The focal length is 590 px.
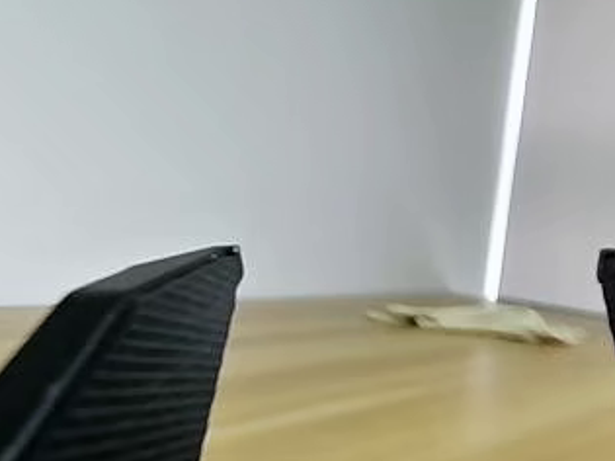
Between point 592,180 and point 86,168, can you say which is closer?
point 86,168

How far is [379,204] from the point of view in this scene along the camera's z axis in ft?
3.076

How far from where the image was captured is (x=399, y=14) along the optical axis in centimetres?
89.4

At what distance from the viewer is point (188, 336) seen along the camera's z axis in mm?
87

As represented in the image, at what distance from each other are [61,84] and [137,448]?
2.107ft

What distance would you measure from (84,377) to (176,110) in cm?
68.8

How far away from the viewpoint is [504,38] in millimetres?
1015

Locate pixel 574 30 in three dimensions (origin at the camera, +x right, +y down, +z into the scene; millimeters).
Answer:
(466, -351, 957)

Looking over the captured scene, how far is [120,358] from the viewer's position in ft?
0.225

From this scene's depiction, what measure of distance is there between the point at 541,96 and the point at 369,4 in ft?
1.236

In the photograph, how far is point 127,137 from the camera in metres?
0.694

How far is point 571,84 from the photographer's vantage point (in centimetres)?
96.8

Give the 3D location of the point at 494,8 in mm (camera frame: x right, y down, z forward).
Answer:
(330, -395, 991)

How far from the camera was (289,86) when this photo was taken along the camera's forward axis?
0.810 m

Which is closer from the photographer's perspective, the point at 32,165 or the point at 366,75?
the point at 32,165

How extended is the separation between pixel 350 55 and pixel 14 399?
2.787 ft

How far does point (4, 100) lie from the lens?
0.622 m

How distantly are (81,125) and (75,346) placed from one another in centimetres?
64.5

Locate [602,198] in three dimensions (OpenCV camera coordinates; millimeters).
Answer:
(496, -53, 932)

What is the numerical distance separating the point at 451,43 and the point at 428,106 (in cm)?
11.7
